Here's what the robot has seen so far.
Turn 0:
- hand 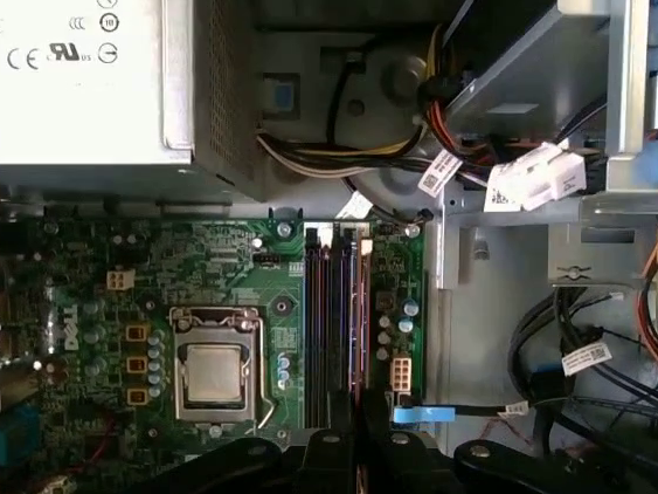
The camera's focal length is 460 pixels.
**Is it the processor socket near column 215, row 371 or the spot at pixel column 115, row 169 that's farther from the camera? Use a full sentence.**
The processor socket near column 215, row 371 is the more distant one.

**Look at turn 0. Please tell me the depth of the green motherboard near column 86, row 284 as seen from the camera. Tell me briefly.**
Roughly 0.259 meters from the viewpoint.

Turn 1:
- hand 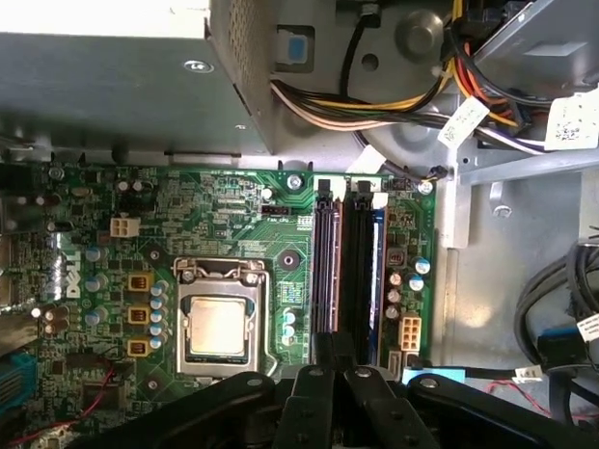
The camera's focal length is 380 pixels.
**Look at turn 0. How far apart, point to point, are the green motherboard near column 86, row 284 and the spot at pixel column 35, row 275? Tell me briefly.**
roughly 0.030 meters

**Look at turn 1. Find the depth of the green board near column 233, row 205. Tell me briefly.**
Approximately 0.212 meters.

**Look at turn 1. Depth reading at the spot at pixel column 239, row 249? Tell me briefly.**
It's 0.212 meters away.

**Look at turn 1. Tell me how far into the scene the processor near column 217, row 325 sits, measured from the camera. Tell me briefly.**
About 0.209 meters.

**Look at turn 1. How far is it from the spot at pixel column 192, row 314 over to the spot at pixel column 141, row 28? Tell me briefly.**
Around 0.168 meters, point to point.

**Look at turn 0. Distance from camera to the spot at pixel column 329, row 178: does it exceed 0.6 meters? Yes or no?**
no

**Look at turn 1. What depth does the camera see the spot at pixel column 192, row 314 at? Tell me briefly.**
Maybe 0.209 meters.

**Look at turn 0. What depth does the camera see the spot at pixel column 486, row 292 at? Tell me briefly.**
The depth is 0.283 meters.

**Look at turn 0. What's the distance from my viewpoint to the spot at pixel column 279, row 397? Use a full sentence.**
The camera is 0.263 meters from the spot at pixel column 279, row 397.

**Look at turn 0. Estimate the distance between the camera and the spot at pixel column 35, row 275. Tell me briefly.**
0.258 meters from the camera.

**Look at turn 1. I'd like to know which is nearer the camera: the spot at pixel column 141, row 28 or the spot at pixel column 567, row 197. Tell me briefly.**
Looks like the spot at pixel column 141, row 28.

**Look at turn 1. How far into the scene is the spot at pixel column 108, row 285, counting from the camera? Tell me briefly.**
0.214 meters or so.

